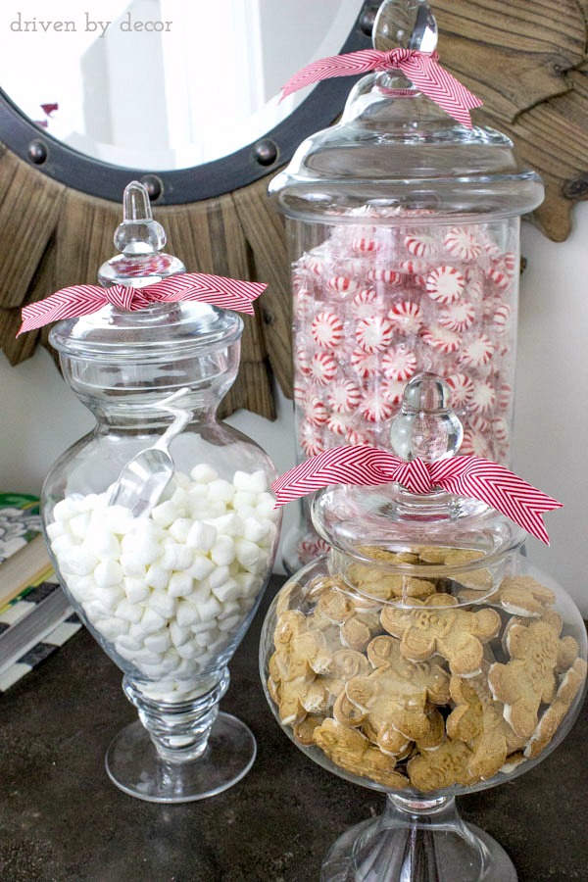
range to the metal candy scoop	714mm
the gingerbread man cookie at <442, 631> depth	600mm
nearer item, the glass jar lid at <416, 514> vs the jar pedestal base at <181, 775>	the glass jar lid
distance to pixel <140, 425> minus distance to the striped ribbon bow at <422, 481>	116mm
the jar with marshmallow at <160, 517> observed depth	703mm
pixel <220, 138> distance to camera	881mm
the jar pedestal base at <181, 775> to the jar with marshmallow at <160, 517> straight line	161mm
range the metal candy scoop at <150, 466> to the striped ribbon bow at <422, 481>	162mm
